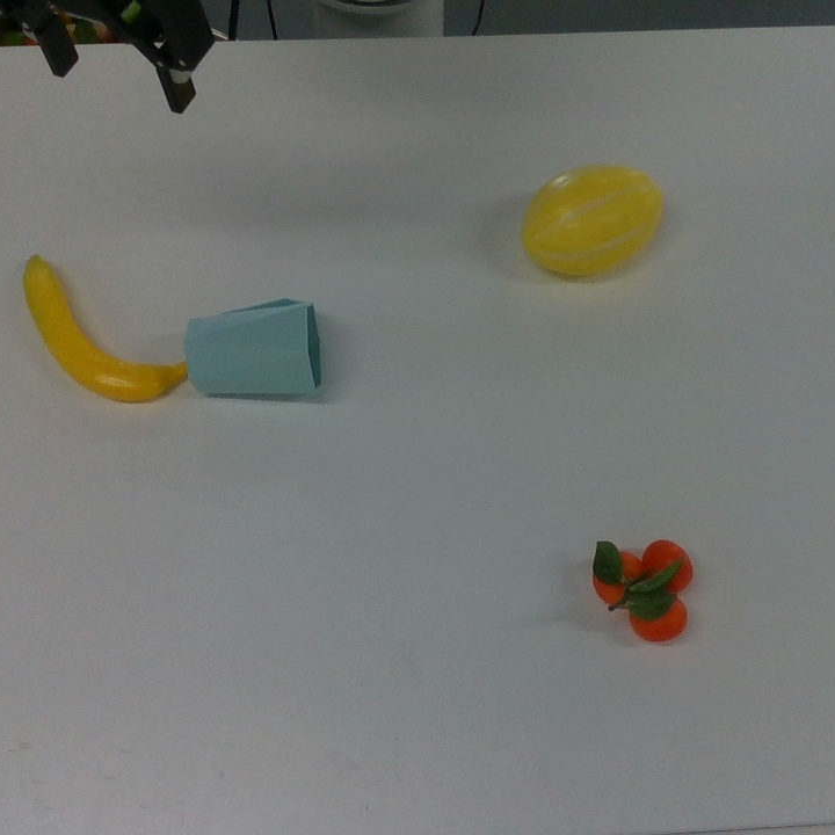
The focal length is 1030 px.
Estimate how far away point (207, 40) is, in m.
0.64
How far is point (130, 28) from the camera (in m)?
0.62
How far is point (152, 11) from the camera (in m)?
0.60
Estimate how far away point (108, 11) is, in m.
0.61
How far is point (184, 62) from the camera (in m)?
0.63
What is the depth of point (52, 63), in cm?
68.9
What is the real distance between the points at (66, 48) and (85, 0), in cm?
9.7
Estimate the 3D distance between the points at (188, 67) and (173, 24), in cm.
3.0
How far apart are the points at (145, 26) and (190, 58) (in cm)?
3.5
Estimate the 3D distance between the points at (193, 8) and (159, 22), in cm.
2.3
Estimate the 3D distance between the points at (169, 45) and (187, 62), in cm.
1.3
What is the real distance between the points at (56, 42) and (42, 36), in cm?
1.4
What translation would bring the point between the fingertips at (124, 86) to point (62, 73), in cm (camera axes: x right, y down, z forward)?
-4.4, -1.0, 0.4
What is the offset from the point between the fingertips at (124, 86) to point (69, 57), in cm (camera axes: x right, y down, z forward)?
-3.9, -2.1, 0.5
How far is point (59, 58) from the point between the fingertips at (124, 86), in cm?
4.6
